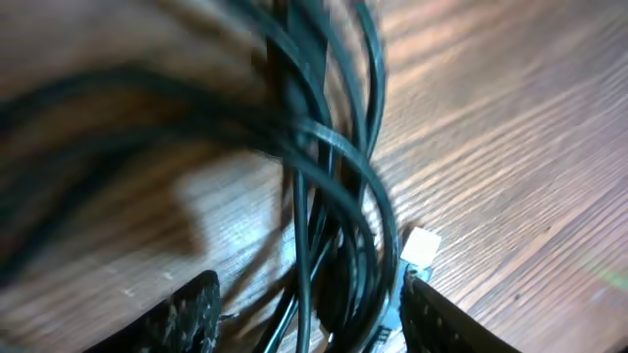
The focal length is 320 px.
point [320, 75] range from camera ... 3.7 inches
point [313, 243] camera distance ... 4.4 inches
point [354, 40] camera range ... 3.7 inches
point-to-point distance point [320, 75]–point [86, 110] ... 2.4 inches
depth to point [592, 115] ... 5.7 inches
